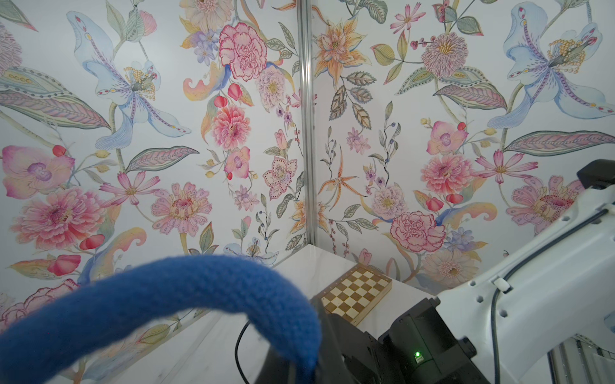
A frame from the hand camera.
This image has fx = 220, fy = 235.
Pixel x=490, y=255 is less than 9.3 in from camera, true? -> No.
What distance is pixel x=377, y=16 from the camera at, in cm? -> 62.7 cm or so.
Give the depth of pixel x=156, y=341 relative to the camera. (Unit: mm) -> Pixel x=156, y=341 sits about 561 mm away.
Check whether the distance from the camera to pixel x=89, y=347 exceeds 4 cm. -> Yes.
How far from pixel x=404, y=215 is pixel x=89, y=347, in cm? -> roughly 74.8 cm
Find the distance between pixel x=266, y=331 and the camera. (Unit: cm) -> 7.0 cm from the camera.
